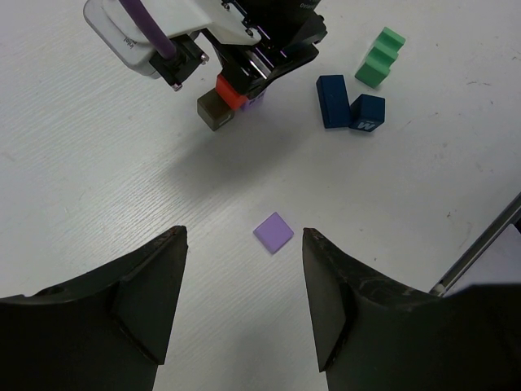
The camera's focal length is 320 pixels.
1. Relative to the photo, should the blue block at column 331, row 90 be pushed down or up so it arrives at the lilac block at column 273, row 232? Answer in JSON.
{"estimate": "down"}
2. Sideways direction to move the gripper toward the lilac block at column 273, row 232? Answer in JSON.
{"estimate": "right"}
3. In this image, should the gripper shift left or right to narrow the gap between itself and the blue block at column 331, row 90? Answer in JSON.
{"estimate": "right"}
